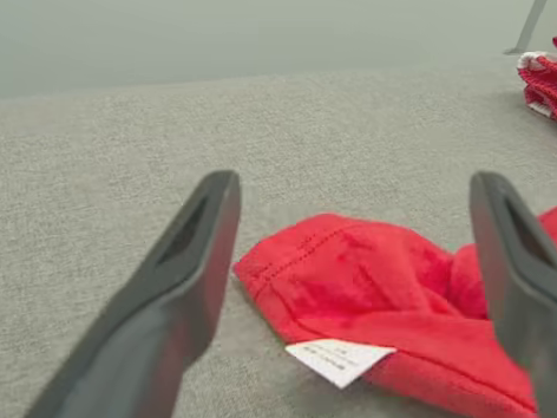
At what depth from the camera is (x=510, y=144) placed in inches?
14.49

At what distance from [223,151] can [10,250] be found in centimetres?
11.8

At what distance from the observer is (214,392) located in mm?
206

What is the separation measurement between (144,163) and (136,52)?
1.237 ft

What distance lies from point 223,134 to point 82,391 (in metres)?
0.27

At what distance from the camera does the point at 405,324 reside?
210 millimetres

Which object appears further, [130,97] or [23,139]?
[130,97]

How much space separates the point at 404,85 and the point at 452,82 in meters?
0.05

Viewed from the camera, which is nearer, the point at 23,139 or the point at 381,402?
the point at 381,402

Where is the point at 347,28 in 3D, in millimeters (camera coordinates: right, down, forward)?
(86, -226, 708)

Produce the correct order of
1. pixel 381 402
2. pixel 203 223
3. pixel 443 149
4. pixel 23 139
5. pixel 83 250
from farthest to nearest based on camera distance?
pixel 443 149 > pixel 23 139 > pixel 83 250 > pixel 381 402 > pixel 203 223

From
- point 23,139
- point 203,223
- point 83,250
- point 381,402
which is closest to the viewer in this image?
point 203,223

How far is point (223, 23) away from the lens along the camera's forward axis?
0.65 m

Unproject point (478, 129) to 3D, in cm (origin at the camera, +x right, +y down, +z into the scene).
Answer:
(13.5, -5.4, 38.0)

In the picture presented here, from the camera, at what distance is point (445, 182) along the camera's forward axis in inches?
12.71

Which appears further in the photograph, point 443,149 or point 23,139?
point 443,149

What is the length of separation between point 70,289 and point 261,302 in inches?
2.86

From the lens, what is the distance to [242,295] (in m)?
0.24

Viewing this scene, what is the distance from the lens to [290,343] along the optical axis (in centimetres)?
21.8

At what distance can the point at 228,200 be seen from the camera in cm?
9.7

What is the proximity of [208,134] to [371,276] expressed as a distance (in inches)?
5.86

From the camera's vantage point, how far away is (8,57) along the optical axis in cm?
59.1

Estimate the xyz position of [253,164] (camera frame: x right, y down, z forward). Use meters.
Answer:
(-0.013, -0.024, 0.313)
